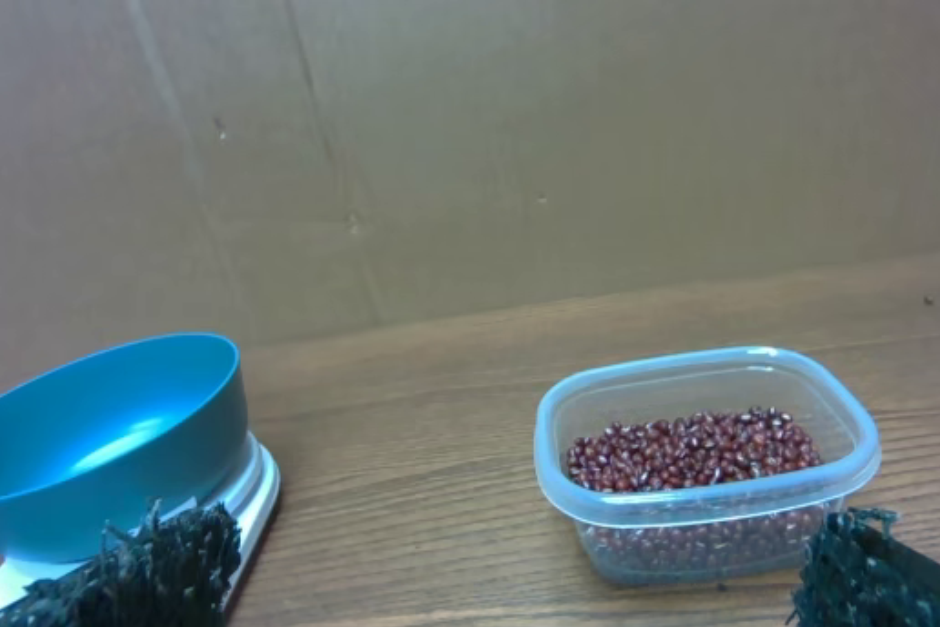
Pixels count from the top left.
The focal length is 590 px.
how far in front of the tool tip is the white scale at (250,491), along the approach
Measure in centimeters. Approx. 22.0 cm.
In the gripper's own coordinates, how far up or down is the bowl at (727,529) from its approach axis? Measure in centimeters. It's 12.1 cm down.
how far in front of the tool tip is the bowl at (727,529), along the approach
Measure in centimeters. Approx. 13.0 cm.
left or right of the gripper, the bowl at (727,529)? Easy: right.
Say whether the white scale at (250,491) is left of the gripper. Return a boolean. True
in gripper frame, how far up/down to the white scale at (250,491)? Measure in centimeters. You'd move 17.7 cm down.
